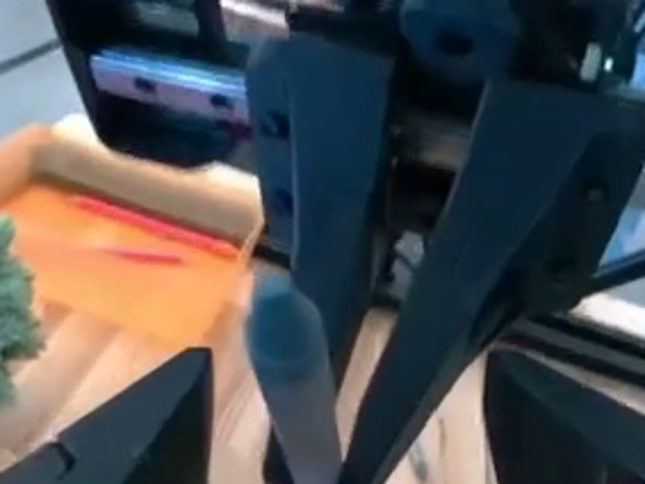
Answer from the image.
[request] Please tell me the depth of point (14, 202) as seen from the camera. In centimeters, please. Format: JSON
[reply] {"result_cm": 71.7}
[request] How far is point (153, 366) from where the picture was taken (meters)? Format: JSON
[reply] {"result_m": 0.576}
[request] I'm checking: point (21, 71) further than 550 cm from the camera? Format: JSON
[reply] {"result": false}
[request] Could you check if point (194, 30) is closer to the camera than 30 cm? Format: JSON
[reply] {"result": true}
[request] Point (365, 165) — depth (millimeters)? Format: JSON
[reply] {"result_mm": 144}
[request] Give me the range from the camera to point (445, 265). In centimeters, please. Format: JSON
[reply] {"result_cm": 13.1}
